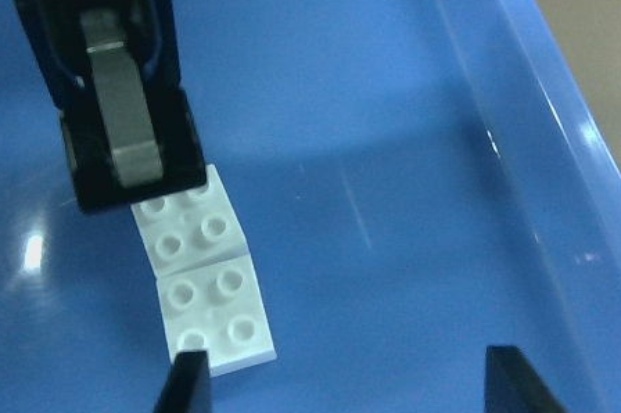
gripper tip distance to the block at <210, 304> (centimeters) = 6
